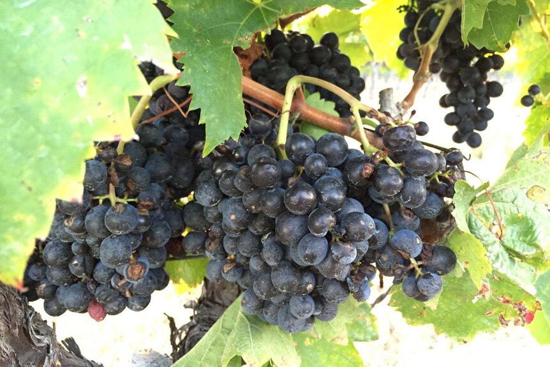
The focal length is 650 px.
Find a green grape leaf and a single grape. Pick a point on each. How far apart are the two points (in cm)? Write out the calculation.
Green grape leaf: at (468, 307), depth ≈ 39.4 cm
Single grape: at (358, 226), depth ≈ 29.0 cm
Offset across the image ≈ 9.7 cm
Depth offset = 39.4 - 29.0 = 10.4 cm
Distance = √(offset across the image² + depth offset²) = √(9.7² + 10.4²) = 14.2 cm
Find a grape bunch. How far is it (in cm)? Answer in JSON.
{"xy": [320, 220], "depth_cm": 28.9}
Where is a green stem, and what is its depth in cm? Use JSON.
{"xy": [333, 89], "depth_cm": 35.5}
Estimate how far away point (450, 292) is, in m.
0.392
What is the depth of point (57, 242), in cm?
33.9
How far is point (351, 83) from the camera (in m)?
0.420
